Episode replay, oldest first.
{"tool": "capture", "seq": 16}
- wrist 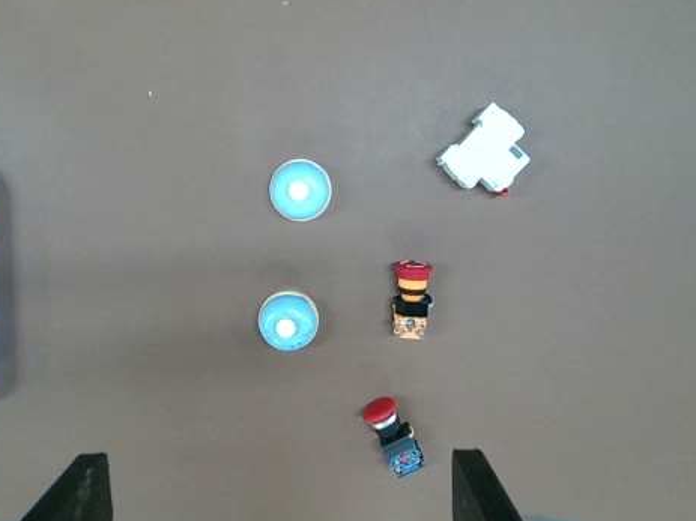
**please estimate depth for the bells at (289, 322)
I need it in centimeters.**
around 59.0 cm

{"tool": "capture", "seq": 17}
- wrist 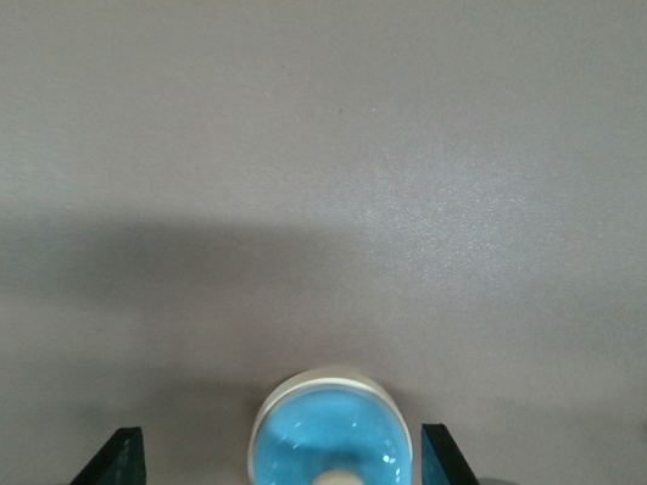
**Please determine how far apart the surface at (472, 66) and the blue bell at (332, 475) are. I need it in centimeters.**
around 16.2 cm

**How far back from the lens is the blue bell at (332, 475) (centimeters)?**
around 15.1 cm

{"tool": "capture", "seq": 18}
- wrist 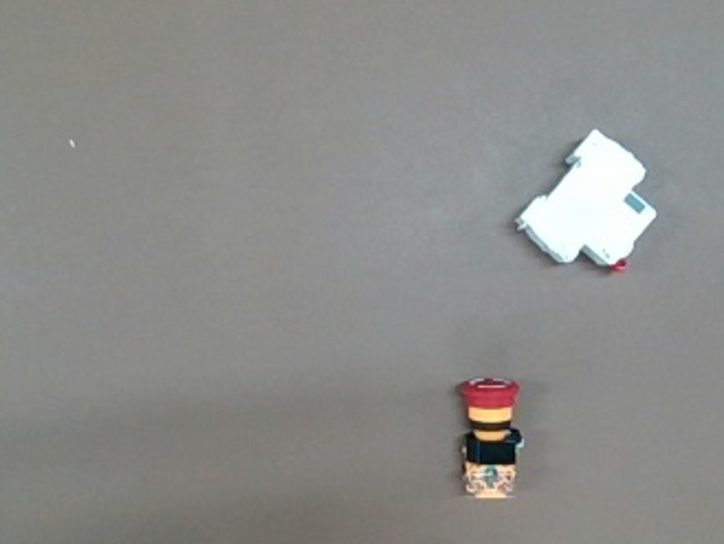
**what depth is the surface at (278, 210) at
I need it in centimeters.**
around 58.9 cm

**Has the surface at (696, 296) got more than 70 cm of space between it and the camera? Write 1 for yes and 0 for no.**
0

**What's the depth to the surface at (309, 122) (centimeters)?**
around 58.8 cm

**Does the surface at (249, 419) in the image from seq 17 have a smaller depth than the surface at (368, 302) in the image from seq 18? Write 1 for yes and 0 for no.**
1

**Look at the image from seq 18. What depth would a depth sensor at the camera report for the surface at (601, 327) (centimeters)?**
around 57.5 cm

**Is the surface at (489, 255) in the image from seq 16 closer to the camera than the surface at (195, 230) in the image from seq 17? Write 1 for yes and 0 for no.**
0

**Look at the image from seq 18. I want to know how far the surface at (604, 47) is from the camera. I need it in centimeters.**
around 57.6 cm

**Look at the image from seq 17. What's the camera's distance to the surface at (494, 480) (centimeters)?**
around 19.2 cm

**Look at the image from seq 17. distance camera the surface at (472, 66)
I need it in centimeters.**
around 19.1 cm

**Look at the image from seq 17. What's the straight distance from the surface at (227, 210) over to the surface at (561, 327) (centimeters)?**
around 14.4 cm

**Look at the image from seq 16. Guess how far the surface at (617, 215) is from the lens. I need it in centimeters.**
around 61.4 cm

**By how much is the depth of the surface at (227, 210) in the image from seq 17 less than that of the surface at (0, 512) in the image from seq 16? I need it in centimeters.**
47.0 cm

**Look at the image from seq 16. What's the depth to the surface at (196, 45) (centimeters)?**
around 58.9 cm

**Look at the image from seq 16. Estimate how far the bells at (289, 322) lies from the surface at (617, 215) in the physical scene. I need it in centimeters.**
around 35.6 cm

